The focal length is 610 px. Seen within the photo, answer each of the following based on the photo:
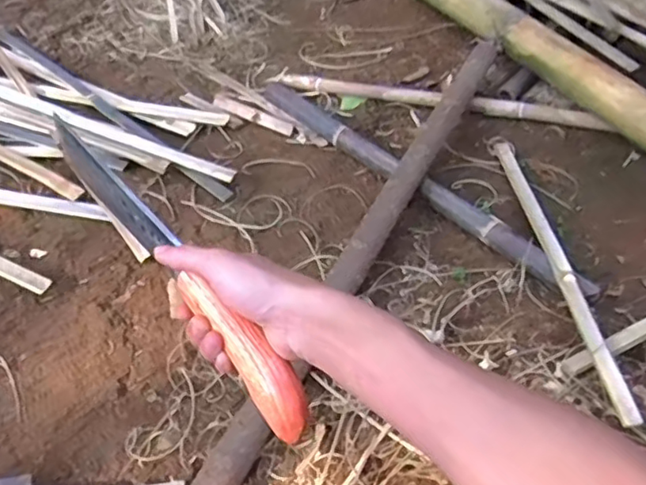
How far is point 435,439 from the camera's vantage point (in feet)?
1.23

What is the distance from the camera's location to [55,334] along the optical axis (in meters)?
1.02

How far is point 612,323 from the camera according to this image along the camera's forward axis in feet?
3.39

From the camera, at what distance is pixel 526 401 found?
35.9 centimetres

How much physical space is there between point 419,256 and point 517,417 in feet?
2.59

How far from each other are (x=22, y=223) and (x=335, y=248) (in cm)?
61.0

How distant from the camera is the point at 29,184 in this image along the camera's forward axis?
4.065 feet

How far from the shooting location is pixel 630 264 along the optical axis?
1.12 meters

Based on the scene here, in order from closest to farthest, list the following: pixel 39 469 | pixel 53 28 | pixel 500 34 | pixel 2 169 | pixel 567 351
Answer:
pixel 39 469, pixel 567 351, pixel 2 169, pixel 500 34, pixel 53 28

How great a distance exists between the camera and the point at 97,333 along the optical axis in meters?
1.02

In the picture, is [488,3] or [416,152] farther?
[488,3]

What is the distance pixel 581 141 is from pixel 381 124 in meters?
0.44

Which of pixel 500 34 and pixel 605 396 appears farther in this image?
pixel 500 34

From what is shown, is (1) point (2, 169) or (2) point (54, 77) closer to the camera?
(1) point (2, 169)

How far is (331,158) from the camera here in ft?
4.28

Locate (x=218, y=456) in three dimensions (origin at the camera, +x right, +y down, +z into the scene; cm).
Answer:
(-14.2, 29.2, 82.6)

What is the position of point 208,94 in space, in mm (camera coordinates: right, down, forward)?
(-276, -356, 1465)

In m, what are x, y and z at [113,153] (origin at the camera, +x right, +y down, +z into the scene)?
(-0.427, -0.182, 1.239)

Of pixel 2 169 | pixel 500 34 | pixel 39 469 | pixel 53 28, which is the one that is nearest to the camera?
pixel 39 469

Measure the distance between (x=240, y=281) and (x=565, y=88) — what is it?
1.12 meters

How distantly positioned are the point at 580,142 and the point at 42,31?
4.591 feet

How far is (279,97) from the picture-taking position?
1.38 m

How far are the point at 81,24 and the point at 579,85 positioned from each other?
1.29 m
